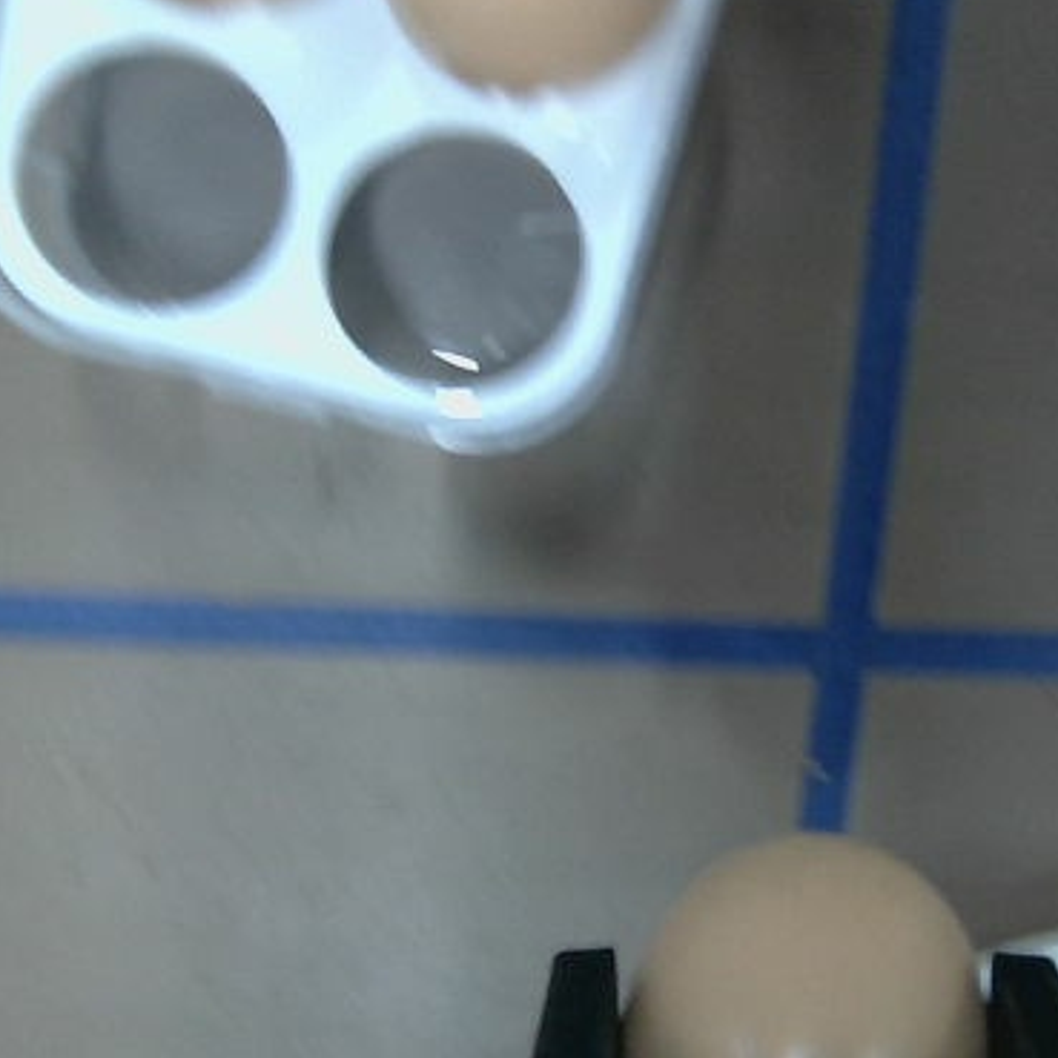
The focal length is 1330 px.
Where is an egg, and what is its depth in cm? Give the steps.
Pixel: (807, 1047)
Opposite edges: (626, 1050), (982, 1050)
Size in the image = 982 − 626 = 356 px
Actual size ≈ 3.7 cm
Distance = focal length × actual size / size in the image = 1330 × 3.7 / 356 = 13.8 cm
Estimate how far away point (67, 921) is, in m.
0.259
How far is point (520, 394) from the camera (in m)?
0.216
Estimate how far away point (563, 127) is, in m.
0.191
